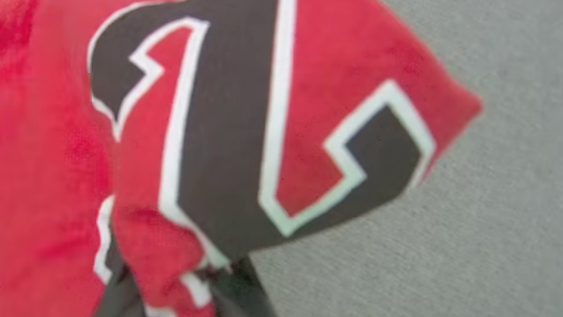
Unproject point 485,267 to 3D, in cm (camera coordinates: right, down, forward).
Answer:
(11.0, 6.0, 26.8)

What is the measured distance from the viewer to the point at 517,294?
0.272m

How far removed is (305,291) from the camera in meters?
0.231

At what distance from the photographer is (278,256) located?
9.07 inches

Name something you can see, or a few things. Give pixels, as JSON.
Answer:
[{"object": "cloth", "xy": [178, 141]}]

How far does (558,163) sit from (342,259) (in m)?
0.153

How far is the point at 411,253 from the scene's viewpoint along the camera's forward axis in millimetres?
254

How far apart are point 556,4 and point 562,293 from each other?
18.9cm

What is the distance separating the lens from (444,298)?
255mm

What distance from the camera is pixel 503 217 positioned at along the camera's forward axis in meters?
0.280

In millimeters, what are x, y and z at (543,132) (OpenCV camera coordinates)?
(154, -15, 305)

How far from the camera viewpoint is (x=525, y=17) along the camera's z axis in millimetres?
327

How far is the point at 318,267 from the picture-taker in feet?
0.773
